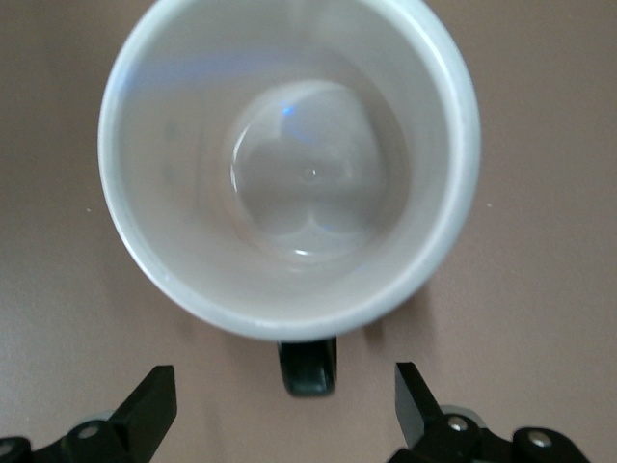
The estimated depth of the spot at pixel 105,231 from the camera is 18.7 centimetres.
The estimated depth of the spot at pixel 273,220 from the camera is 17.9 centimetres.
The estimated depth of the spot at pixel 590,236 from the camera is 16.8 centimetres.
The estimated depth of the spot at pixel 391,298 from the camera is 10.0 centimetres.
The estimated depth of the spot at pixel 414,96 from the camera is 12.0 centimetres.
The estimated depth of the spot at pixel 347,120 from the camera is 17.2 centimetres.
